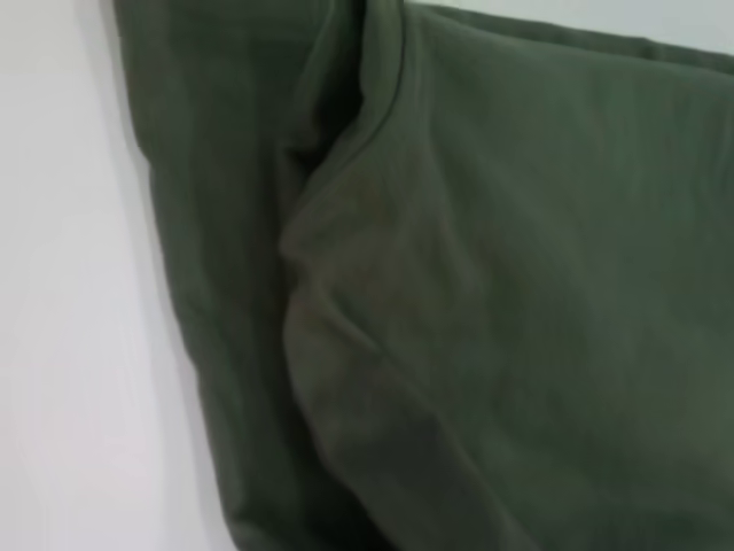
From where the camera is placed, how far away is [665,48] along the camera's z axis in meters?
0.38

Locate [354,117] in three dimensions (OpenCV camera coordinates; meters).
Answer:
(-0.002, -0.059, 0.256)

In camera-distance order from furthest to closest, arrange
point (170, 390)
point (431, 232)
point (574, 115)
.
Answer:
point (574, 115) > point (431, 232) > point (170, 390)

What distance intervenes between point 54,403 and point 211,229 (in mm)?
71

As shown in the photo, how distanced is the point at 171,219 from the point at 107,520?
0.09 meters

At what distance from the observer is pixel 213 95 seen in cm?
23.9

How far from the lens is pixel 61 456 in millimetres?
194

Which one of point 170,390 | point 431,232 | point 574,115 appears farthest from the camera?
point 574,115

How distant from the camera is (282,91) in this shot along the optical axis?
249 mm

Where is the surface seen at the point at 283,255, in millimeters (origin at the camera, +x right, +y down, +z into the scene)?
(-26, -9, 239)

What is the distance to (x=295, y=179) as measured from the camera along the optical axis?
9.66 inches

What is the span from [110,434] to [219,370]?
3.7 cm

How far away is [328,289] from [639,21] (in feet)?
0.81

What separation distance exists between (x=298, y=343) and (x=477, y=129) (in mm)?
124

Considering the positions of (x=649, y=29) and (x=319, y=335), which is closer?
(x=319, y=335)

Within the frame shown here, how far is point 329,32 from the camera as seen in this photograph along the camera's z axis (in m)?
0.26

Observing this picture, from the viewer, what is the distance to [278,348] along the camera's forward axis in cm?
23.3

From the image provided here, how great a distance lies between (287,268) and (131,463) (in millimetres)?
79

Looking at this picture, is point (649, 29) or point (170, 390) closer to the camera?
point (170, 390)

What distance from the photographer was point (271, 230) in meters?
0.24

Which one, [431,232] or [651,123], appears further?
[651,123]

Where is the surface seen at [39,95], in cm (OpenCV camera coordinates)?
(-9.3, -5.4, 20.5)

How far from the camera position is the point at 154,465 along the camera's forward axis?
20.7cm
